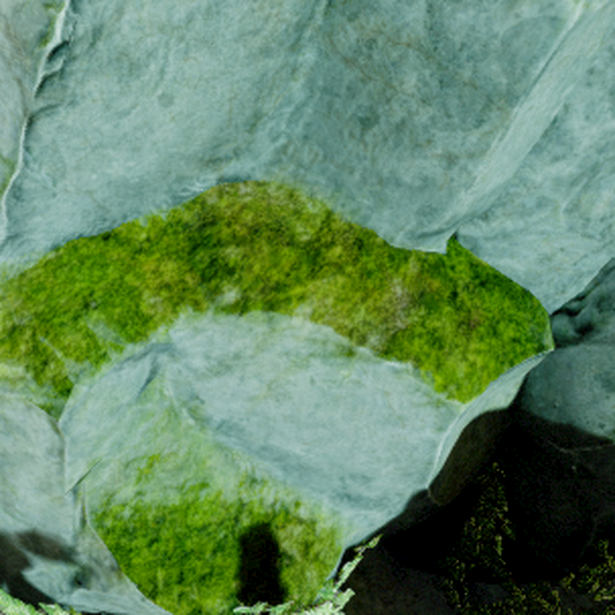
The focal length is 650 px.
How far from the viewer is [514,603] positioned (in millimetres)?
5473

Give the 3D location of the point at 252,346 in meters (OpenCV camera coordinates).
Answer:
(-0.31, 0.22, 3.47)

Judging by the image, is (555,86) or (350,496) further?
(350,496)

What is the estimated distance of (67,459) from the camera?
3247mm

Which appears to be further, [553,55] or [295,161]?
[295,161]

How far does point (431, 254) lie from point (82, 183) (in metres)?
1.91

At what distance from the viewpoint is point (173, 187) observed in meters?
3.53

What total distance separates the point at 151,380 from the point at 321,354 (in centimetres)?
96

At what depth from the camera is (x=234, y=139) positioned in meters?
3.47

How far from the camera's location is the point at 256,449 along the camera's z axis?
3.94m

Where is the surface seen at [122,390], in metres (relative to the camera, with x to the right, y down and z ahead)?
(-1.00, 0.45, 3.37)

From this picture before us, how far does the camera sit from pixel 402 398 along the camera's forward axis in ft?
11.8

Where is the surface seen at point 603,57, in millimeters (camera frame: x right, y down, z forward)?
(1272, -1058, 3390)

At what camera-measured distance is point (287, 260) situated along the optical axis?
353cm

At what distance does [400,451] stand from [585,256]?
1.51 m

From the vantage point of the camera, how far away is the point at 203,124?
3293 millimetres

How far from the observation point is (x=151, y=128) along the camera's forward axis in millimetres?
3153

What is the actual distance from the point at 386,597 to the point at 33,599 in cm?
331

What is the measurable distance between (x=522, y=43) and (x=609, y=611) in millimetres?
3772

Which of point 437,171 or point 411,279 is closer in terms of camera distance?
point 437,171

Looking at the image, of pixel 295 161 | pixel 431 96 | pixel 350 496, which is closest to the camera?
pixel 431 96

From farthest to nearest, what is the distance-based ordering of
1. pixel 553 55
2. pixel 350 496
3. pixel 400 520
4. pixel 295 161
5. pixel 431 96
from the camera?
1. pixel 400 520
2. pixel 350 496
3. pixel 295 161
4. pixel 431 96
5. pixel 553 55

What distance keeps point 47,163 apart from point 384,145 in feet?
5.34
